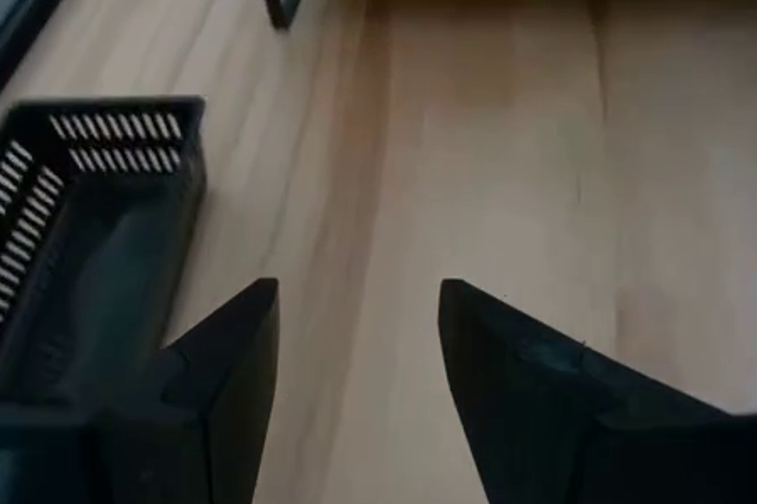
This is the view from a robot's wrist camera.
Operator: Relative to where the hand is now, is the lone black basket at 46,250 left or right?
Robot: Left!
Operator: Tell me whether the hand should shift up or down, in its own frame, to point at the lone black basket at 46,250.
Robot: The gripper should go down.
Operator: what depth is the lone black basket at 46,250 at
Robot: I'd say 30.0 cm.
